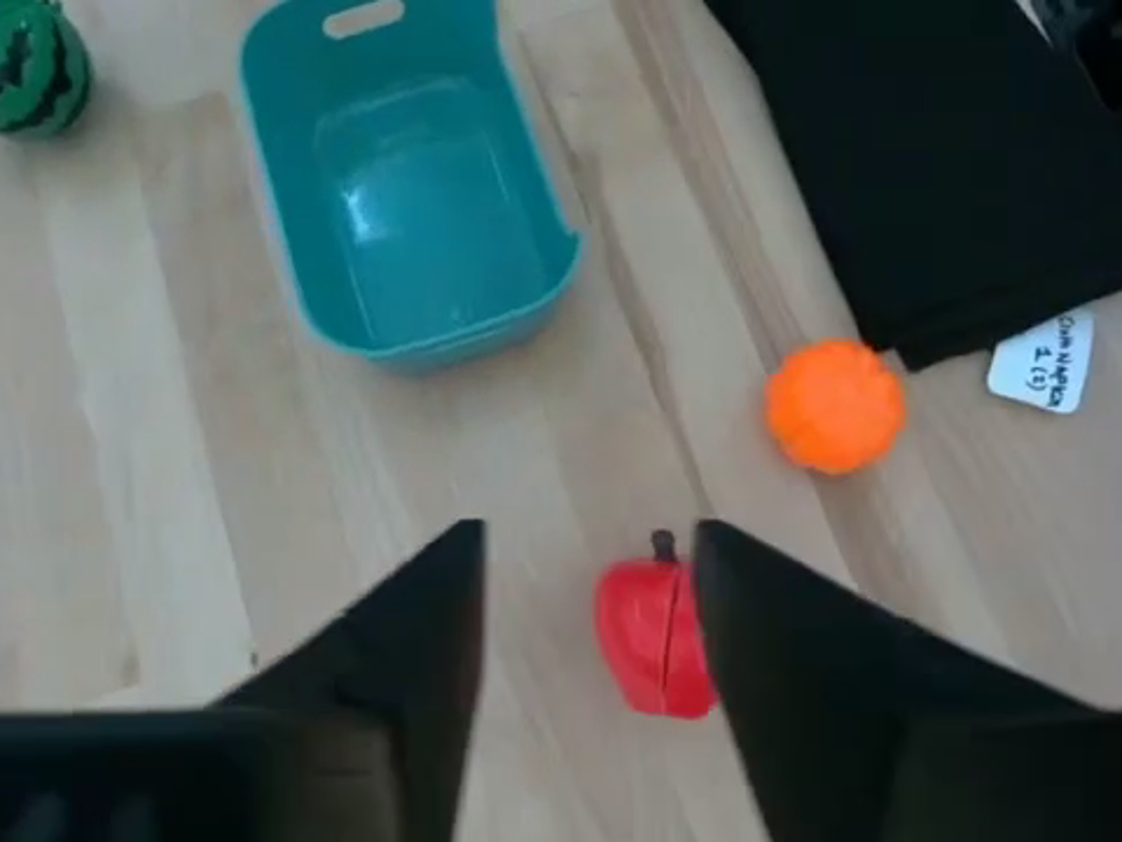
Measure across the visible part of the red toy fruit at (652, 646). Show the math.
Physical size ~ 5.2 cm
Opposite edges: (633, 561), (667, 713)
Apparent size = sqrt((667 - 633)**2 + (713 - 561)**2) = 156 px
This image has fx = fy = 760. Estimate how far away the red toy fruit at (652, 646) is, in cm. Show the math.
Depth = focal length * physical size / apparent size = 760 * 5.2 / 156 = 25.3 cm
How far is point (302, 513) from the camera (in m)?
0.31
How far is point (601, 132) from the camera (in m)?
0.34
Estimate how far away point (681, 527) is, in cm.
30.3
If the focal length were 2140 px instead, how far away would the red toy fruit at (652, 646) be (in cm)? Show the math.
Depth = focal length * physical size / apparent size = 2140 * 5.2 / 156 = 71.3 cm
